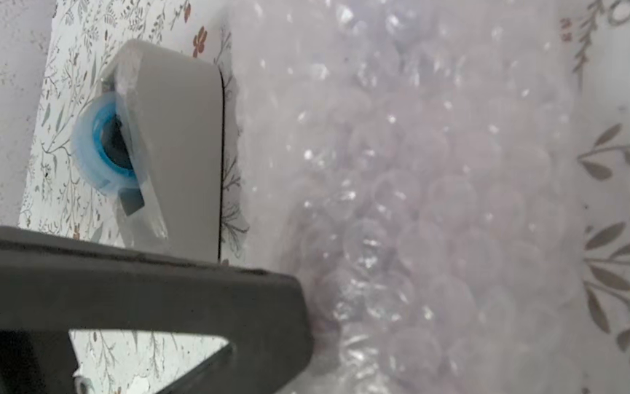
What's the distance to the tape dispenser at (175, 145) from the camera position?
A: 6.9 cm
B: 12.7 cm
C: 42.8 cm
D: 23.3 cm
D: 23.3 cm
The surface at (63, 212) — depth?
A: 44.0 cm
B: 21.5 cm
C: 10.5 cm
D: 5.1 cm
A: 44.0 cm
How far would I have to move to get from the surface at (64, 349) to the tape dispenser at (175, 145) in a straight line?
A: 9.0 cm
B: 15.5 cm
B: 15.5 cm
